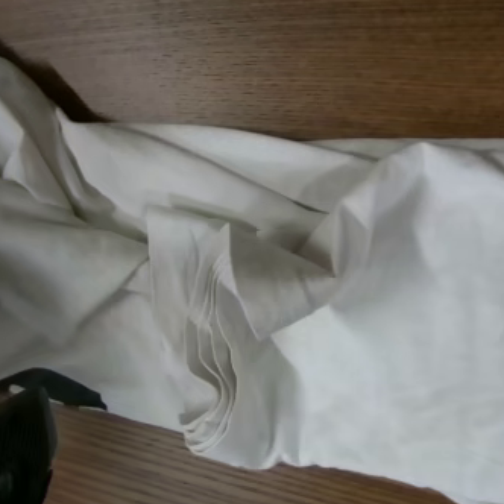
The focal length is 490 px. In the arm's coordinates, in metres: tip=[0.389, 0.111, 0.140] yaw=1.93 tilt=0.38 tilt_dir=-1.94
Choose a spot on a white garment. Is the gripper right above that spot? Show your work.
White garment: at (401, 281)
Going straight down, the gripper lands at: (386, 265)
Gap right in the image ≈ 0.006 m
Gap up in the image ≈ -0.007 m
Image right, in the arm's axes = (cos(yaw), sin(yaw)) = (cos(1.93), sin(1.93)) = (-0.352, 0.936)
Image up, in the arm's axes = (-sin(yaw), cos(yaw)) = (-0.936, -0.352)
Move = gap right × image right + gap up × image up = 0.006 × (-0.352, 0.936) + (-0.007) × (-0.936, -0.352) = (0.004, 0.008) m
Target = tip + move = (0.389, 0.111) + (0.004, 0.008) = (0.393, 0.119) m
Distance to move = √(0.004² + 0.008²) = 0.009 m
Lined up (within 0.02 m)? 0.009 < 0.02, so yes
